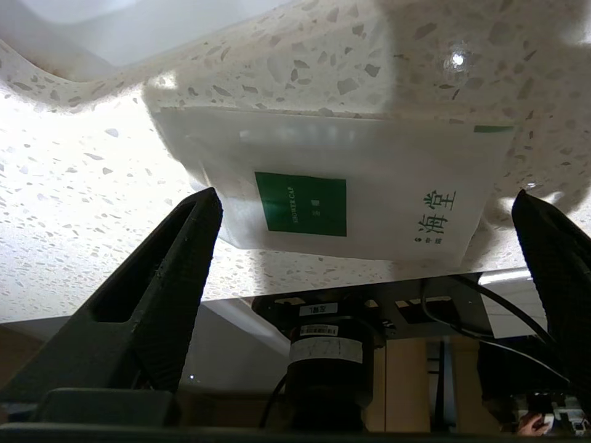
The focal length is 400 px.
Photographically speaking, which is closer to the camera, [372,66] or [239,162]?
[372,66]

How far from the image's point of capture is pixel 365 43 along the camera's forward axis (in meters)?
0.093

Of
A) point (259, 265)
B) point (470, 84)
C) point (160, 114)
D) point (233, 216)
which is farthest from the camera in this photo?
point (259, 265)

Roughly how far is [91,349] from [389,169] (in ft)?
0.275

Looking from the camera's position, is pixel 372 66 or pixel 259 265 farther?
pixel 259 265

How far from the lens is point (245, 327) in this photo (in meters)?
1.030

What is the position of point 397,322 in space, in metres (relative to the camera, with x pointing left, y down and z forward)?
(-0.111, 0.110, 0.426)

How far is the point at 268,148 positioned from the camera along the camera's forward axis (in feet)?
0.387

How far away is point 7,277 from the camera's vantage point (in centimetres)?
23.9

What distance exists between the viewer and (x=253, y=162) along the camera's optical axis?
123 mm

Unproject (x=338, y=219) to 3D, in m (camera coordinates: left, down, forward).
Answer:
(-0.015, -0.001, 0.134)

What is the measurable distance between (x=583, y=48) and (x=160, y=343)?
11.6 cm

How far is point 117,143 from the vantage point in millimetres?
133

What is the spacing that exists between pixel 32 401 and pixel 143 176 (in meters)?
0.090

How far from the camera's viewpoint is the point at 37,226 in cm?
18.6

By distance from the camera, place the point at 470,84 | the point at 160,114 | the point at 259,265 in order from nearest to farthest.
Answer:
the point at 470,84 → the point at 160,114 → the point at 259,265

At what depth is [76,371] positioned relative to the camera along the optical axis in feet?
0.244

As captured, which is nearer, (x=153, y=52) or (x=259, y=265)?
(x=153, y=52)

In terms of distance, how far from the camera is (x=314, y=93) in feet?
0.351

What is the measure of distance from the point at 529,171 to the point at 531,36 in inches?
1.82

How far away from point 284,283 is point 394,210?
9.5 centimetres

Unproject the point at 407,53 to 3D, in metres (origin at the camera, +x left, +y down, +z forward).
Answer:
(-0.027, -0.040, 0.092)

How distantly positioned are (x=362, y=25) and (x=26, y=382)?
9.6 centimetres
